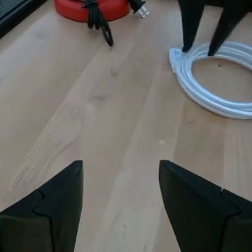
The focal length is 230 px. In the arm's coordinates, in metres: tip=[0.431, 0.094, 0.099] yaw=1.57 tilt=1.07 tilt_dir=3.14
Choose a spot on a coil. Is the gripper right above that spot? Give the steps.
Coil: at (234, 79)
Going straight down, the gripper lands at: (110, 233)
Offset right in the image ≈ 0.173 m
Offset up in the image ≈ 0.194 m
Image right, in the arm's axes = (cos(yaw), sin(yaw)) = (cos(1.57), sin(1.57)) = (0.001, 1.000)
Image up, in the arm's axes = (-sin(yaw), cos(yaw)) = (-1.000, 0.001)
Move = offset right * image right + offset up * image up = 0.173 * (0.001, 1.000) + 0.194 * (-1.000, 0.001) = (-0.194, 0.173) m
New position = tip + move = (0.431, 0.094) + (-0.194, 0.173) = (0.237, 0.267) m
Distance to move = sqrt((-0.194)^2 + 0.173^2) = 0.260 m
Lined up (within 0.02 m)? 0.260 >= 0.02, so no
